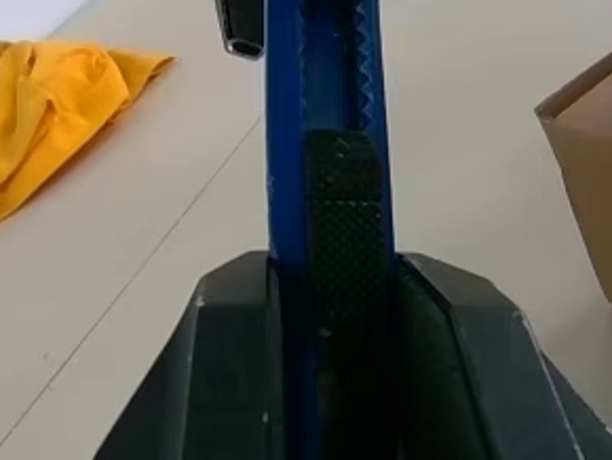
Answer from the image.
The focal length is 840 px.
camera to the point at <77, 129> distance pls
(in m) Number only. 0.480
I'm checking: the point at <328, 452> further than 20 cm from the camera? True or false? False
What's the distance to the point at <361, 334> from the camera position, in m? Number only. 0.086
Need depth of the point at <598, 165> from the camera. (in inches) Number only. 7.3
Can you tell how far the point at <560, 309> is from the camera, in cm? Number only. 23.1
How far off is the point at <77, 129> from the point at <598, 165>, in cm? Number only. 35.7
